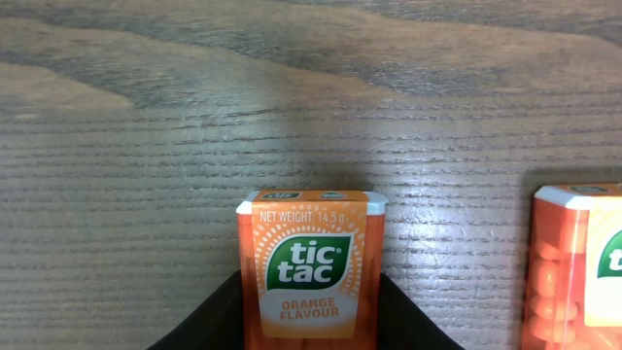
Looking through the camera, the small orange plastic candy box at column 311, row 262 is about 0.081 metres away.
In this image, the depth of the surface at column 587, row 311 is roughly 0.083 metres.
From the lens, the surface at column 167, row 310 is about 0.101 metres away.
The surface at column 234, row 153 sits 0.093 metres from the camera.
